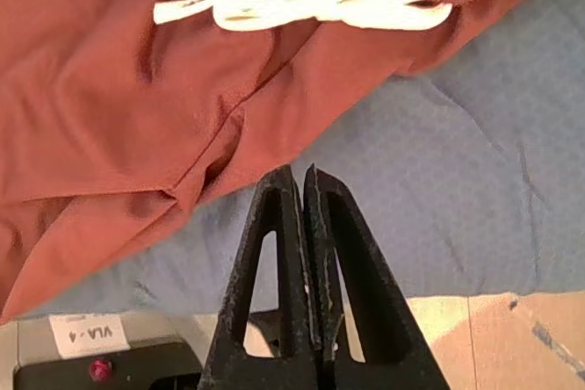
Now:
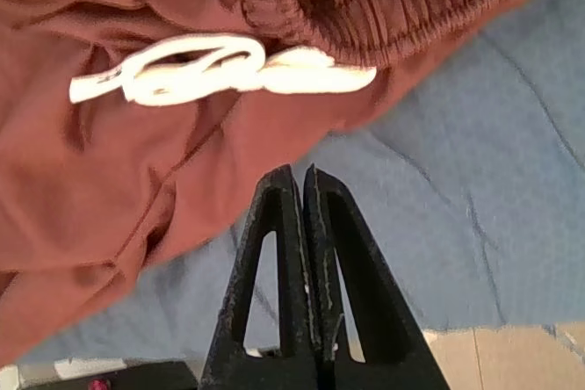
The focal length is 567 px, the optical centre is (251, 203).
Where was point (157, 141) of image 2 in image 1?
[230, 71]
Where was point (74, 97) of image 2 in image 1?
[158, 18]
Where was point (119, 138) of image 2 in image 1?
[191, 67]
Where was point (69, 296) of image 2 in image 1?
[121, 227]
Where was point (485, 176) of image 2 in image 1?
[537, 127]
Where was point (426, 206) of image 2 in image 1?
[478, 155]
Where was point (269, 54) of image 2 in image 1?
out of view
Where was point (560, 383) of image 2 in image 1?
out of view
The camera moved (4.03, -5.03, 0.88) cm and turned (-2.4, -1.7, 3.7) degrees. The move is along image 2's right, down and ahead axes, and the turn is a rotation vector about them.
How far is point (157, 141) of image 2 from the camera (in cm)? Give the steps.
In image 1: (230, 71)
Lens distortion: small
Without the rotation = (230, 71) rotated by (2.4, 1.7, -3.7) degrees = (237, 47)
Parallax in y = 47 - 141 = -94 px
Pixels from centre = 47 - 203 = -156 px
Depth = (focal length · move down - pixels from centre · move ahead) / parallax = (567 · (-5.03) - (-156) · 0.88) / (-94) = (-2852.01 - (-137.28)) / (-94) = -2714.73 / (-94) = 28.9 cm
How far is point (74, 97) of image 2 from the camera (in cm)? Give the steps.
In image 1: (158, 18)
Lens distortion: small
Without the rotation = (158, 18) rotated by (2.4, 1.7, -3.7) degrees = (161, -2)
Parallax in y = -2 - 97 = -99 px
Pixels from centre = -2 - 203 = -205 px
Depth = (focal length · move down - pixels from centre · move ahead) / parallax = (567 · (-5.03) - (-205) · 0.88) / (-99) = (-2852.01 - (-180.4)) / (-99) = -2671.61 / (-99) = 27.0 cm
